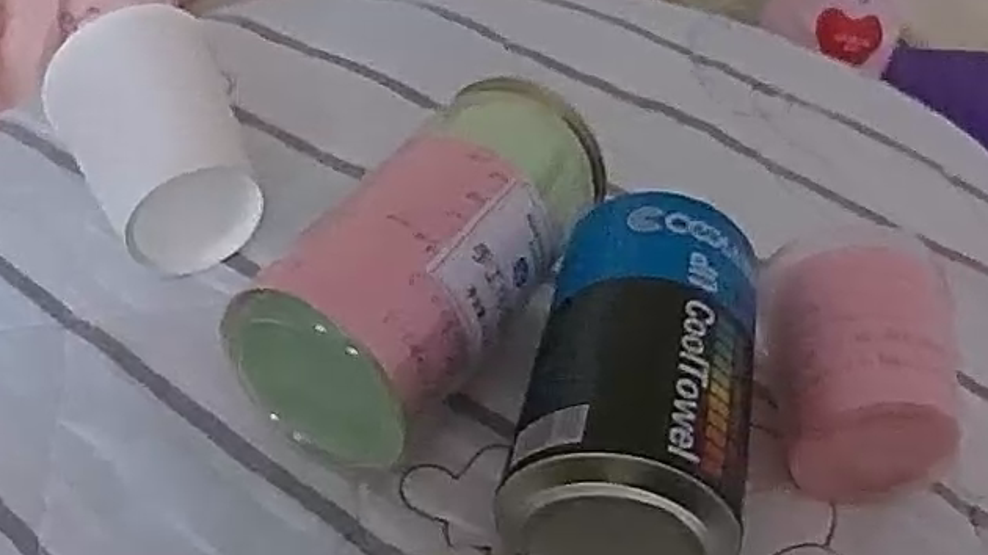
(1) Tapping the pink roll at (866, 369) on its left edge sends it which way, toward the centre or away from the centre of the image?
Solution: away from the centre
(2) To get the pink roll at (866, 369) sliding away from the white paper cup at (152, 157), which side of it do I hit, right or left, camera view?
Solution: left
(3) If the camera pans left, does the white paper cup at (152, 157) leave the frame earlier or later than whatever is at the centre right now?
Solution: later
